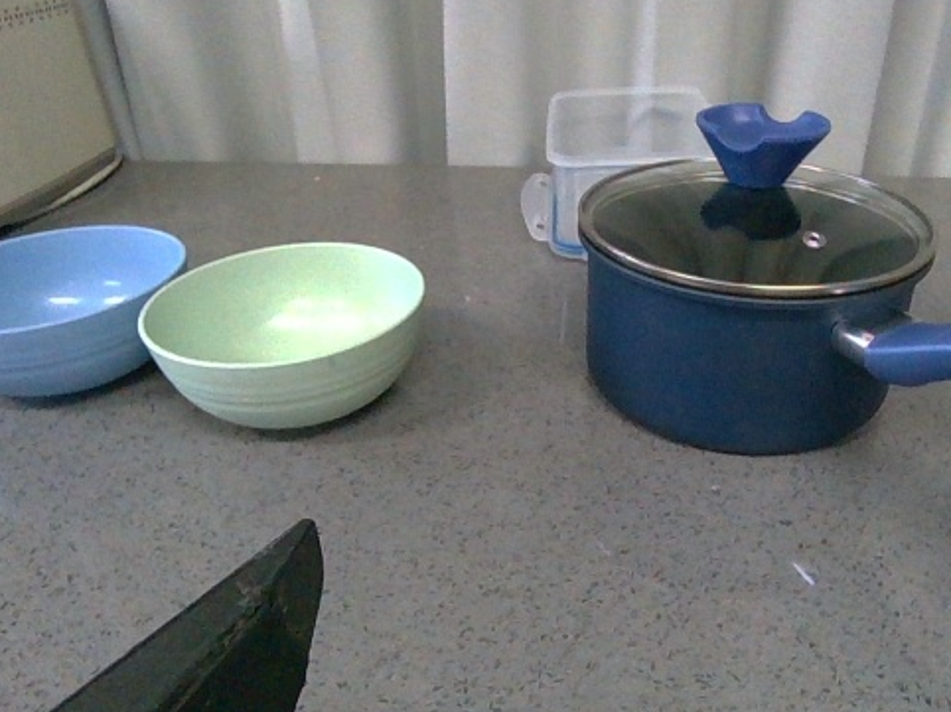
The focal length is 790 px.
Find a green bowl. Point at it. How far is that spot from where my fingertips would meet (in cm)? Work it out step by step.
Where the fingertips would meet: pixel (626, 542), depth ≈ 10.0 cm
Green bowl: pixel (285, 336), depth ≈ 44.2 cm
Ahead = object depth − fingertip depth = 44.2 − 10.0 = 34.2 cm
Right of the fingertips ≈ -16.6 cm
Down from the fingertips ≈ -4.0 cm
Distance = √(ahead² + right² + down²) = √(34.2² + (-16.6)² + (-4.0)²) = 38.2 cm
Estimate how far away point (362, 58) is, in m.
0.71
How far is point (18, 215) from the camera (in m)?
0.61
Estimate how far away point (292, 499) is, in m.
0.34
